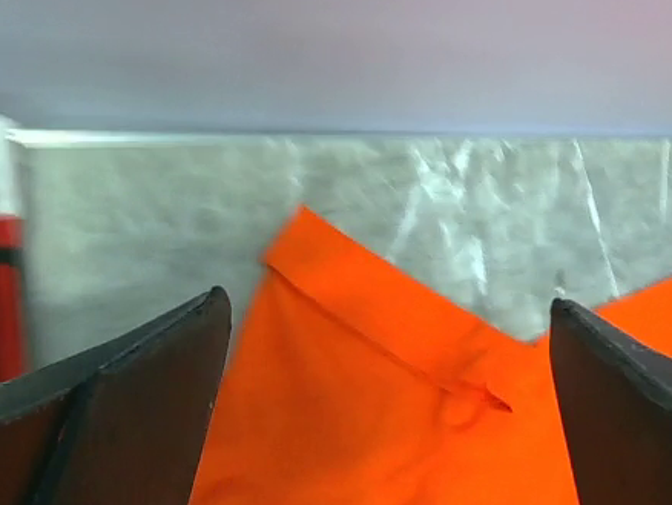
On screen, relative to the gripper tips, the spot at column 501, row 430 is lower.
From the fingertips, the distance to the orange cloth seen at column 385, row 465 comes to 6.8 in.
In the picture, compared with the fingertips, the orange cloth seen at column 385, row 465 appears lower.
